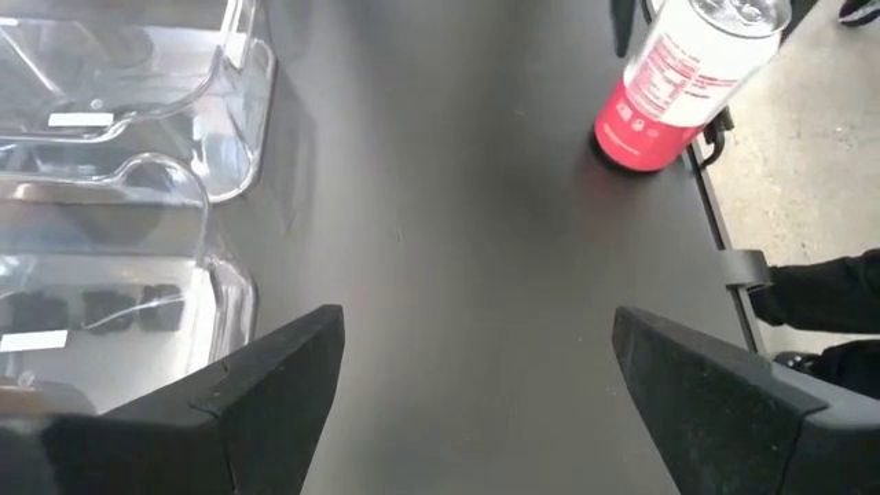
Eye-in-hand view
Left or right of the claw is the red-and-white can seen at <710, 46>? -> right
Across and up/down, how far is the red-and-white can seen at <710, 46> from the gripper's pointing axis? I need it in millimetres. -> 130 millimetres right, 79 millimetres up
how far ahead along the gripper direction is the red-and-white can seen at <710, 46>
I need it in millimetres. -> 161 millimetres
